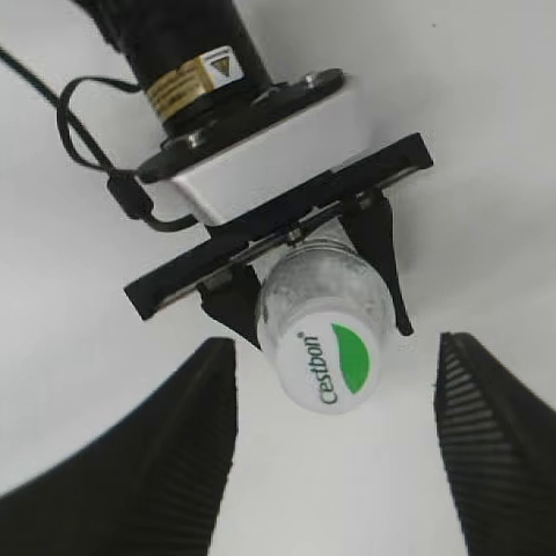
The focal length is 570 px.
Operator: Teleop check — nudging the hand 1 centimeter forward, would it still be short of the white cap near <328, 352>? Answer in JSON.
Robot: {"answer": true}
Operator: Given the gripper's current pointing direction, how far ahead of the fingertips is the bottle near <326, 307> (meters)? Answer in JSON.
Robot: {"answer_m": 0.037}
